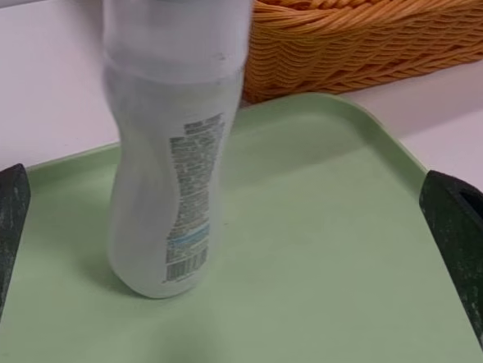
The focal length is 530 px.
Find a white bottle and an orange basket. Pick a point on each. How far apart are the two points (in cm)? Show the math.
White bottle: at (170, 172), depth ≈ 16.5 cm
Orange basket: at (445, 0), depth ≈ 24.0 cm
Gap across the image ≈ 14.9 cm
Depth gap = 24.0 - 16.5 = 7.5 cm
Total distance = sqrt(gap across the image^2 + depth gap^2) = sqrt(14.9^2 + 7.5^2) = 16.7 cm
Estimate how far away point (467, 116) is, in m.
0.319
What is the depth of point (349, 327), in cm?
22.1
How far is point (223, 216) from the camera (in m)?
0.254
